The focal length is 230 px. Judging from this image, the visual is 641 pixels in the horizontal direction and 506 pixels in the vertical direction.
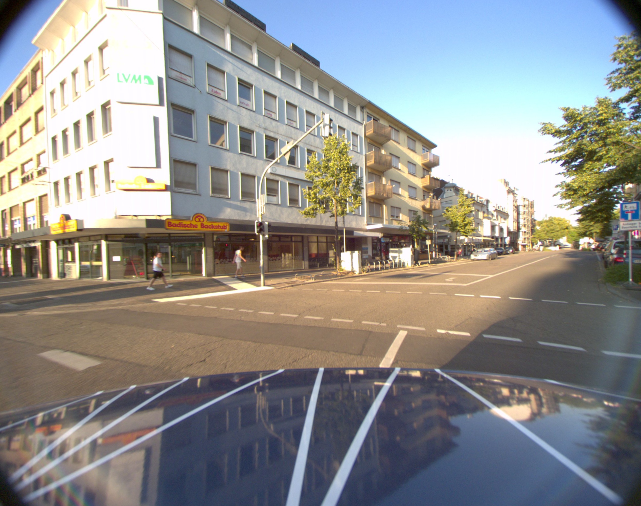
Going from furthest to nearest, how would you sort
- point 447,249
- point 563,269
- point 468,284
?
point 447,249 → point 563,269 → point 468,284

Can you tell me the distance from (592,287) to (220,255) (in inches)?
849

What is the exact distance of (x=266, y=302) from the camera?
783cm

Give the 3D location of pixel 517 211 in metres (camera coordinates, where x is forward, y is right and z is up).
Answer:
(64.36, 55.96, 12.56)

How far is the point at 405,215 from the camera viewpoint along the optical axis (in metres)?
27.5

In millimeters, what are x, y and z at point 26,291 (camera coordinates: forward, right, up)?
(11415, -14974, -1826)

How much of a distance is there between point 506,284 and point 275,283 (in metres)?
10.8

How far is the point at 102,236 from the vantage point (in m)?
12.6

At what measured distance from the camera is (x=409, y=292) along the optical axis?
8805 mm

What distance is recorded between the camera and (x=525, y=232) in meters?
69.0

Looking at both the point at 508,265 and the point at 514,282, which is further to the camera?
the point at 508,265

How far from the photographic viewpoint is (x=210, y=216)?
528 inches

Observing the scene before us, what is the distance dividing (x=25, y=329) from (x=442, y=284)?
14.0 meters

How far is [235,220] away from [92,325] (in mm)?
9427

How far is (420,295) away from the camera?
27.1 feet

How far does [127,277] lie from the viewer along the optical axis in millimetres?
13445

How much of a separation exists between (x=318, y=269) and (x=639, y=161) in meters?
16.7

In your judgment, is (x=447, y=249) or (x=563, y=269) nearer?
(x=563, y=269)

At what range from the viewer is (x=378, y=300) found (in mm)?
7723

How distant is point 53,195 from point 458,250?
44563 millimetres

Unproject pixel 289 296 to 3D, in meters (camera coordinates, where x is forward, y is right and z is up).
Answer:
(8.81, -1.24, -1.60)

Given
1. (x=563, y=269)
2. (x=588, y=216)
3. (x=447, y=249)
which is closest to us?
(x=563, y=269)

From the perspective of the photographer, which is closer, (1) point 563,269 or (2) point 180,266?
(1) point 563,269
